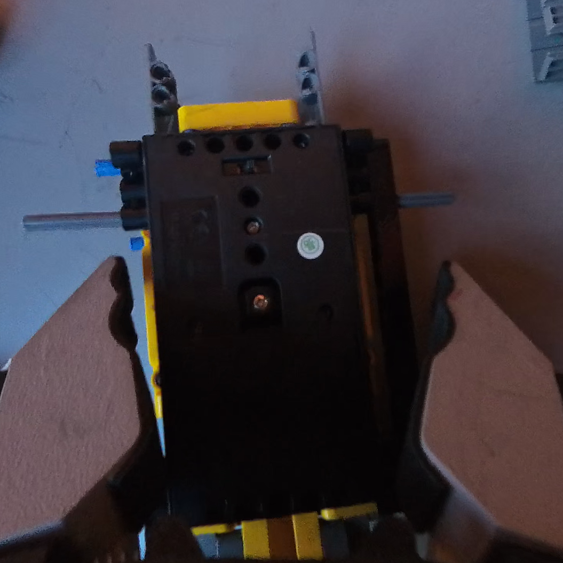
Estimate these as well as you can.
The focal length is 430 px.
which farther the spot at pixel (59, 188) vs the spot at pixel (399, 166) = The spot at pixel (59, 188)
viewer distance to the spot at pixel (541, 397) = 7.9 centimetres
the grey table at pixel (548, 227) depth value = 15.4 centimetres
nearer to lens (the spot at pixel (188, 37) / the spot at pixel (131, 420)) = The spot at pixel (131, 420)
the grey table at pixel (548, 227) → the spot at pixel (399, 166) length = 5.8 centimetres
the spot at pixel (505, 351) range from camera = 9.1 centimetres
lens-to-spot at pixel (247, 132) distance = 12.2 centimetres
